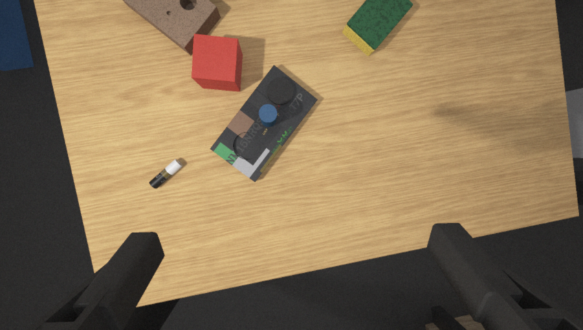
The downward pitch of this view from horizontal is 85°.
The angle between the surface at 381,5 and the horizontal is 0°.
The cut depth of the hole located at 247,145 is 0.5 cm.
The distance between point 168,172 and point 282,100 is 19.2 cm.
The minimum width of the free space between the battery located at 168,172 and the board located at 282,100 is 4.8 cm.
